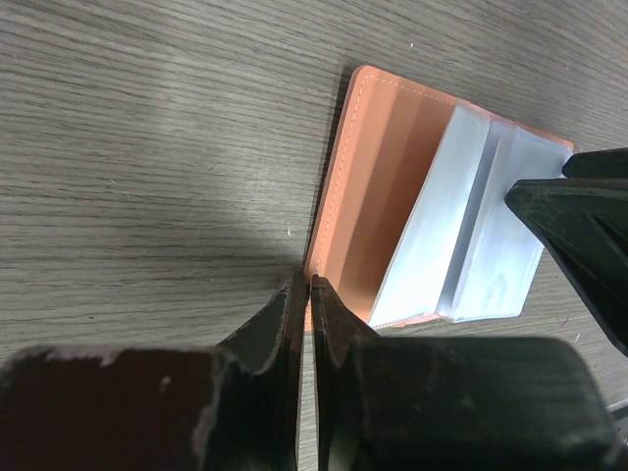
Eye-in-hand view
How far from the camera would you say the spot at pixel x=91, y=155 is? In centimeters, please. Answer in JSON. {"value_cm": 10.6}
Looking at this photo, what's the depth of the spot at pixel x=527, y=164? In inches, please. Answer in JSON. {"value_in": 7.2}
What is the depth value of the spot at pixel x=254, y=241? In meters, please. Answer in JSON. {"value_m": 0.139}
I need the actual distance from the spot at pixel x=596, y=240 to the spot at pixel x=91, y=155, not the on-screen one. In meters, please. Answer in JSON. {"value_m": 0.177}
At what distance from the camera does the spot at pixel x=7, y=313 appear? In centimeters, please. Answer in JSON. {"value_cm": 10.8}
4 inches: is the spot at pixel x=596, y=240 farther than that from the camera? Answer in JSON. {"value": true}
